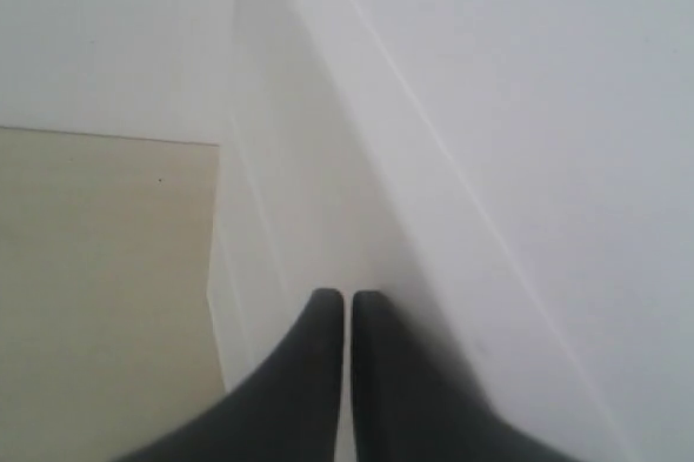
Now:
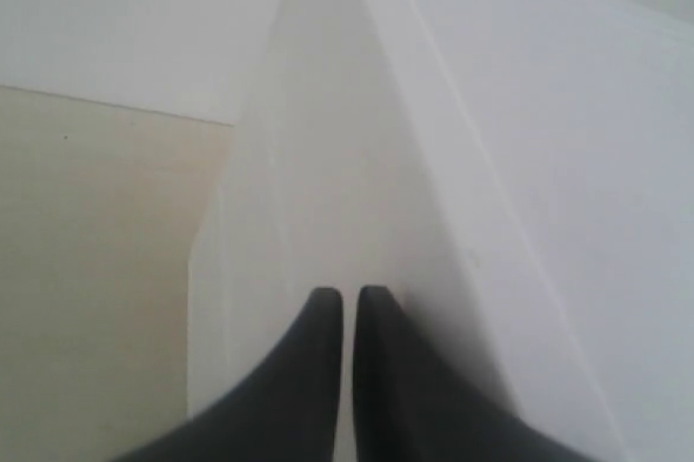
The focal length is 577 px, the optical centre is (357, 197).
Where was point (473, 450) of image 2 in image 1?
on the gripper
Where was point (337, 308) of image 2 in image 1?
on the gripper
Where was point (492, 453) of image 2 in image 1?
on the gripper
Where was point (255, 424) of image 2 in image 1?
on the gripper
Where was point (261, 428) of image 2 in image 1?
on the gripper
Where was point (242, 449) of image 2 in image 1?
on the gripper
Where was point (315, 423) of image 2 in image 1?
on the gripper
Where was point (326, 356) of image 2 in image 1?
on the gripper
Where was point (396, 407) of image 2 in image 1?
on the gripper
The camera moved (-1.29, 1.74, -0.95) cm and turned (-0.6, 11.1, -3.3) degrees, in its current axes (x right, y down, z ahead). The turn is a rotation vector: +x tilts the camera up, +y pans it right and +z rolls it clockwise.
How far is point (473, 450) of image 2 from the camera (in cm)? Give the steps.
Same point in image 1: it moves with the camera, so can't triangulate
Depth ≈ 6.1 cm
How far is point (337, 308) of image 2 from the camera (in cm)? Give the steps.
Same point in image 1: it moves with the camera, so can't triangulate
Depth ≈ 10.7 cm
